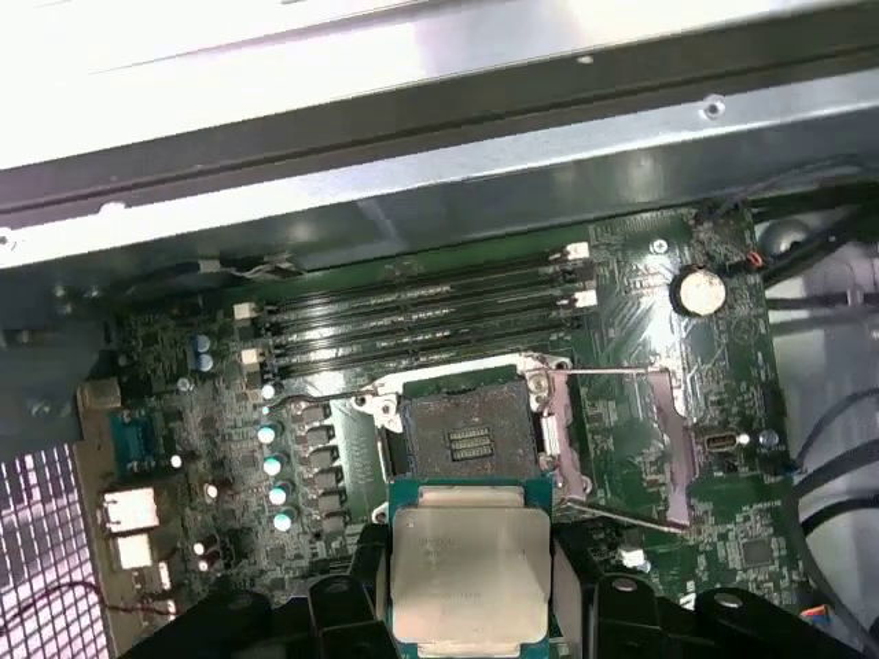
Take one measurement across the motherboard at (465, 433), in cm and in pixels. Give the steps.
Actual size: about 30.7 cm
Endpoints: (115, 469), (782, 402)
Size in the image = sqrt((782 - 115)^2 + (469 - 402)^2) = 670 px
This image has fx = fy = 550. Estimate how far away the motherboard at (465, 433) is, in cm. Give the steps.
Depth = focal length * actual size / size in the image = 550 * 30.7 / 670 = 25.2 cm
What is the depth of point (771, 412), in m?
0.245
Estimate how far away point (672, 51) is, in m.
0.099
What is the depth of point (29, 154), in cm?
28.0
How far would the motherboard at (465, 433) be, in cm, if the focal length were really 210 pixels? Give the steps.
Depth = focal length * actual size / size in the image = 210 * 30.7 / 670 = 9.6 cm
